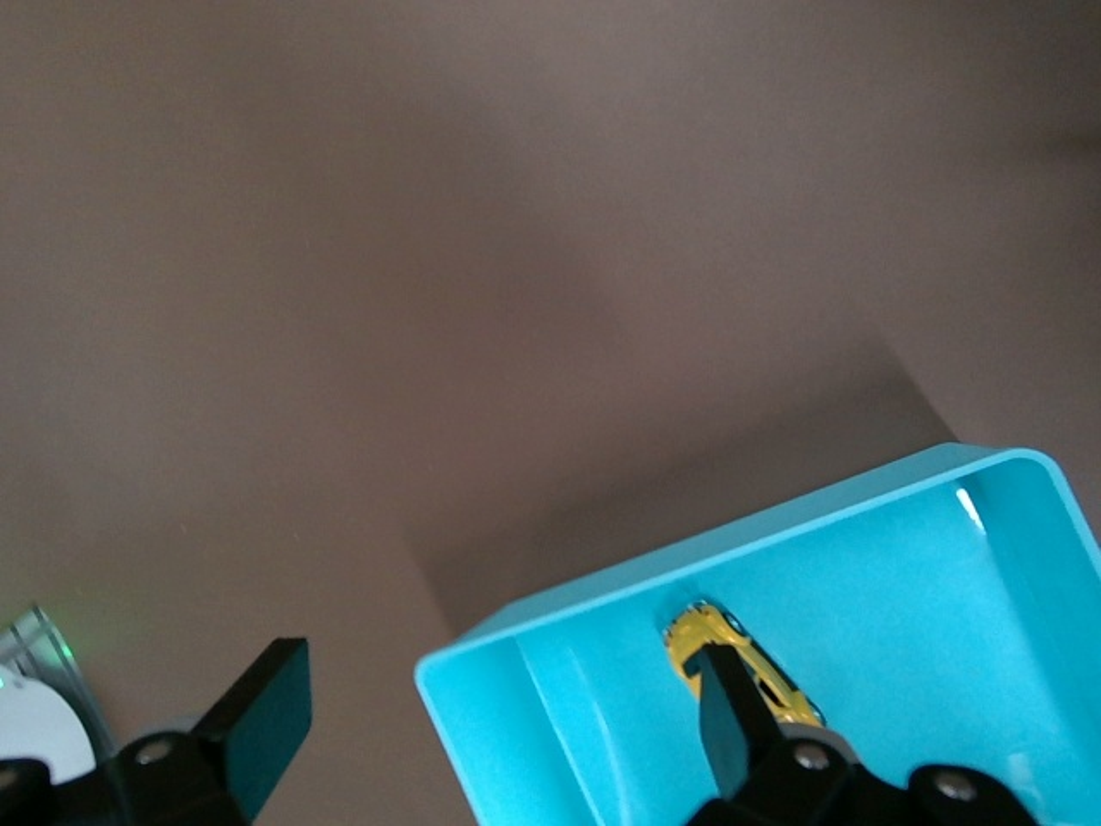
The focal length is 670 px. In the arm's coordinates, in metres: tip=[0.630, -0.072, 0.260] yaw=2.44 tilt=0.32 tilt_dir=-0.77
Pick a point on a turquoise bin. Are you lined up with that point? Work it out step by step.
Turquoise bin: pixel (895, 517)
Going straight down, the gripper lands at: (664, 473)
Offset right in the picture ~ 0.130 m
Offset up in the picture ~ -0.019 m
Picture right, in the arm's axes = (cos(yaw), sin(yaw)) = (cos(2.44), sin(2.44)) = (-0.764, 0.645)
Picture up, in the arm's axes = (-sin(yaw), cos(yaw)) = (-0.645, -0.764)
Move = offset right * picture right + offset up * picture up = 0.130 * (-0.764, 0.645) + (-0.019) * (-0.645, -0.764) = (-0.087, 0.098) m
New position = tip + move = (0.630, -0.072) + (-0.087, 0.098) = (0.543, 0.026) m
Length of the move = sqrt((-0.087)**2 + 0.098**2) = 0.131 m
Lined up (within 0.02 m)? 0.131 >= 0.02, so no
